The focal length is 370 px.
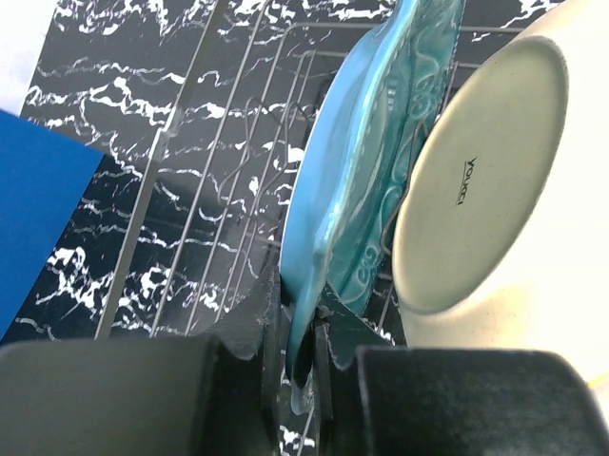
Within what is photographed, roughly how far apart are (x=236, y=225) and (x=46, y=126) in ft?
1.14

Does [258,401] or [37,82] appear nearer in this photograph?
[258,401]

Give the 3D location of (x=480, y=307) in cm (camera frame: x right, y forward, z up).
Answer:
(6.0, 12.7, -2.6)

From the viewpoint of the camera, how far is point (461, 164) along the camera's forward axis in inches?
7.14

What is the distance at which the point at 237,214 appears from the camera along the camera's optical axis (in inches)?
13.94

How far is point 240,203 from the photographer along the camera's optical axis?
0.36 metres

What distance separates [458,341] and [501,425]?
0.390ft

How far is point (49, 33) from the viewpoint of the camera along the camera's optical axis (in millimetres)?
532

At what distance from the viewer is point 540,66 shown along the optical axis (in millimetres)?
140

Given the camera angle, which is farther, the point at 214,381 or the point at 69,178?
the point at 69,178

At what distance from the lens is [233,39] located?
1.300 ft

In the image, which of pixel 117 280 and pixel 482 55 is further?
pixel 117 280

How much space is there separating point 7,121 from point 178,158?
15.6 cm

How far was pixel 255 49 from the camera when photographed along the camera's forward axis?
1.255 feet

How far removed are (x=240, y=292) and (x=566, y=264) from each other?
272 millimetres

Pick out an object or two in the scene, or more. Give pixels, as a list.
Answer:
- plate (357, 180)

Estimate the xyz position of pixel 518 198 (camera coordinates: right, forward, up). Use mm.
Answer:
(75, 130, 12)

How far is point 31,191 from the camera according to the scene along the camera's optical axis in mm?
392
